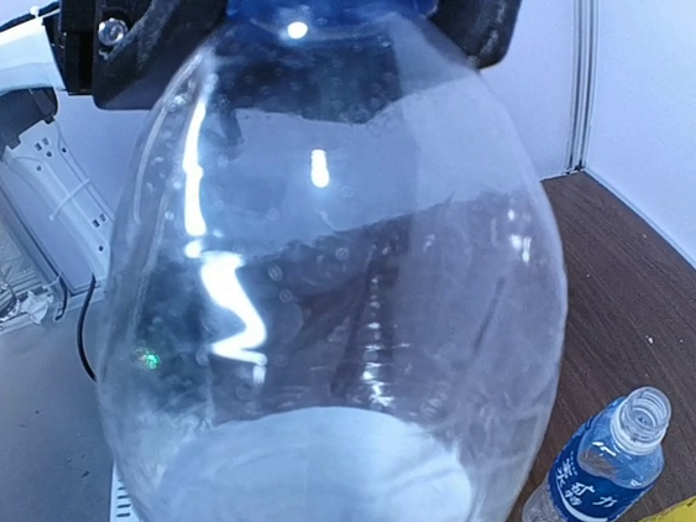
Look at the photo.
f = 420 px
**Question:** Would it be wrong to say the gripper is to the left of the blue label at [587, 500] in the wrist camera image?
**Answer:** no

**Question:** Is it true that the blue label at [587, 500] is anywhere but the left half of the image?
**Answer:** yes

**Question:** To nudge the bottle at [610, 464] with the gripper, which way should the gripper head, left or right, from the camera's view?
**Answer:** right

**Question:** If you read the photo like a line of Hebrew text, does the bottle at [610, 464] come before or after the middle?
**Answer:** before

